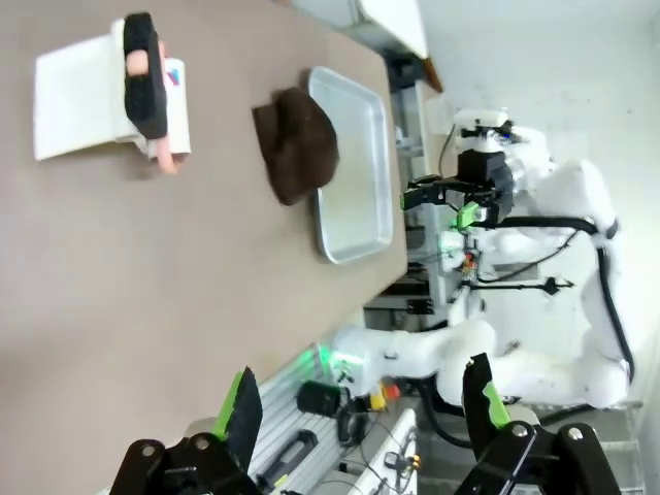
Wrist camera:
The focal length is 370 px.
In this picture, how far from the camera is the tray at pixel (356, 176), in inches? Roughly is fine. 30 inches
Compute the depth of the cloth at pixel (297, 144) in camera coordinates. I need it in inches. Roughly is fine. 21 inches
Distance of the spot at pixel (447, 112) from the lens, in inches? Roughly is fine. 70 inches
Estimate the extra distance from the camera to the spot at pixel (397, 396) compared with the spot at pixel (329, 154). I need it in inches. Roughly is fine. 20 inches
How far does the camera sit from the table at pixel (93, 268), in inches? Roughly is fine. 12 inches
